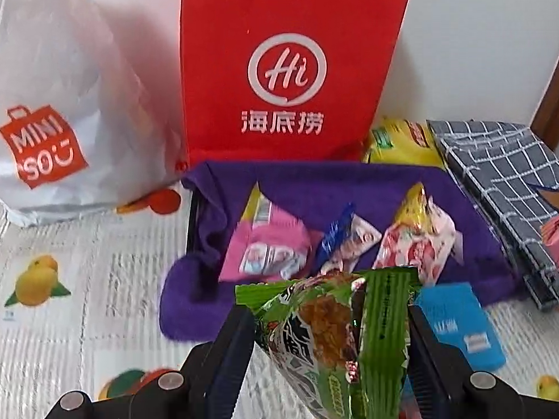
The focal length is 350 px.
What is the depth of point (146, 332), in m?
0.27
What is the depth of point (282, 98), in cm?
36.6
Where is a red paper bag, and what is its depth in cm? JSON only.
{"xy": [286, 46], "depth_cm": 32.2}
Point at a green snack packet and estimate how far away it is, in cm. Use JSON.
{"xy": [333, 333], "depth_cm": 9.4}
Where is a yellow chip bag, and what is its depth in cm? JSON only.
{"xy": [399, 141], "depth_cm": 48.9}
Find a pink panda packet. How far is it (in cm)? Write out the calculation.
Pixel: (270, 246)
Endpoints: (234, 230), (308, 263)
Span in the image = √((308 − 234)² + (263 − 230)²) = 81 px
Physical span ≈ 6.9 cm
Distance from the camera = focal length × physical span ÷ span in the image = 350 × 6.9 ÷ 81 = 29.8 cm
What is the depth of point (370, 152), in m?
0.47
